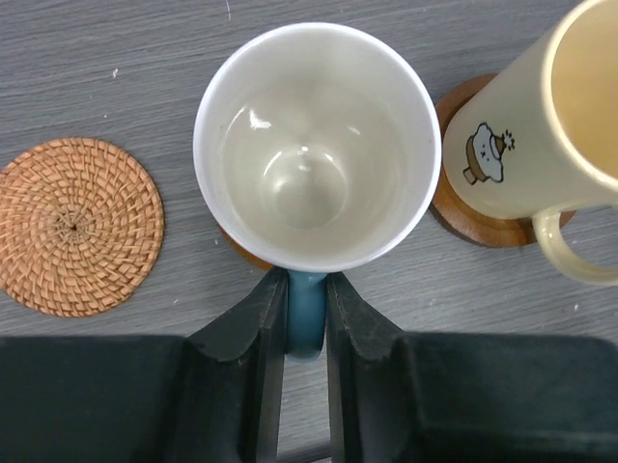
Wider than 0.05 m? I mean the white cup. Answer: yes
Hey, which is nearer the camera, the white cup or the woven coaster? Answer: the white cup
